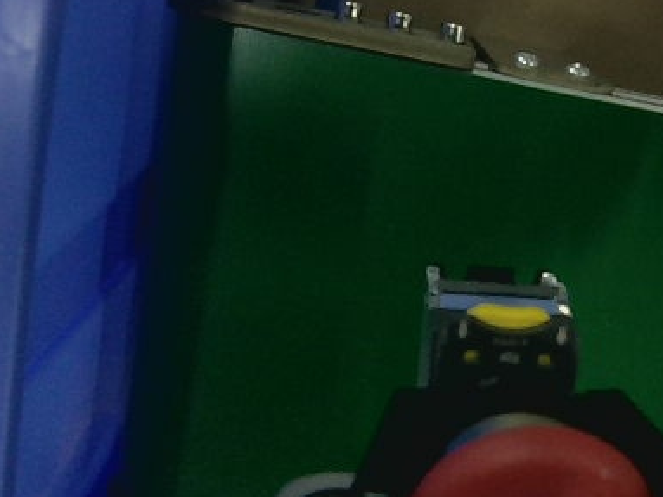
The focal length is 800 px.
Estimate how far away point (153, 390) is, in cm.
23.2
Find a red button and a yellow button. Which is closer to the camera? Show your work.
Red button: pixel (530, 490), depth ≈ 11.1 cm
Yellow button: pixel (511, 317), depth ≈ 15.6 cm
Comparison: 11.1 < 15.6
Closer to the camera: red button
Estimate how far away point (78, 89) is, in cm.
16.2
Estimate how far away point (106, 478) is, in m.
0.23
